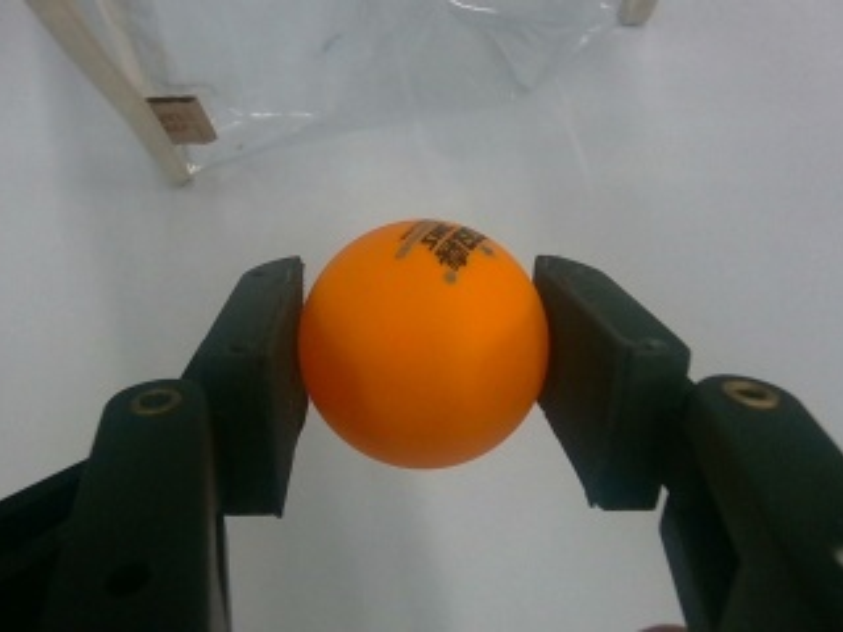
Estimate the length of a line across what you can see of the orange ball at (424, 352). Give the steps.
Actual span ≈ 4.0 cm
Opposite edges: (424, 222), (424, 467)
Span in pixels = 467 - 222 = 245 px
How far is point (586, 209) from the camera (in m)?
0.249
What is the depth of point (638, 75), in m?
0.256
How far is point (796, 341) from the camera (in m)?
0.238
